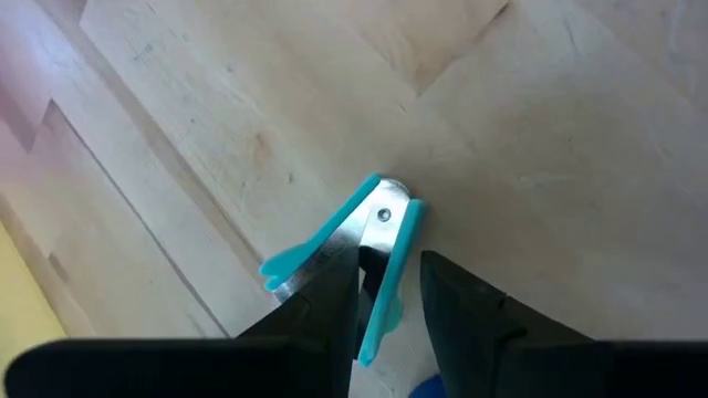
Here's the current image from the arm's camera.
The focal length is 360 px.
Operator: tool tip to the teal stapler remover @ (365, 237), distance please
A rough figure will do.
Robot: 1 cm.
